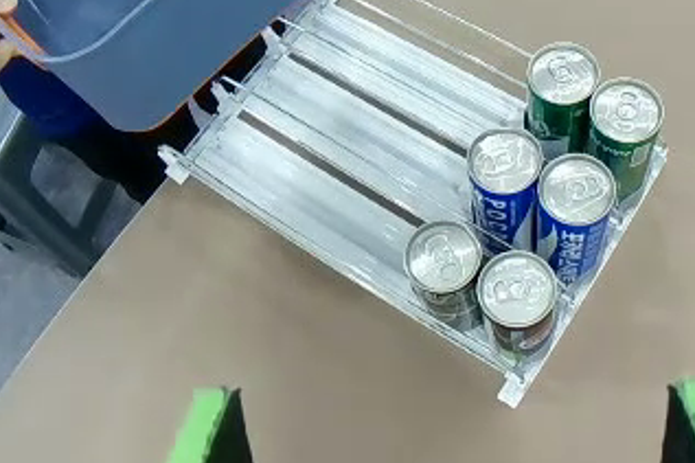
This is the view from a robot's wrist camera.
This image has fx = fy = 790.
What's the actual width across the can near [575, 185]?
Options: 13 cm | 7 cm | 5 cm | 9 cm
5 cm
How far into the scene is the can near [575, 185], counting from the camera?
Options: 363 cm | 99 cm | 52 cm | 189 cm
52 cm
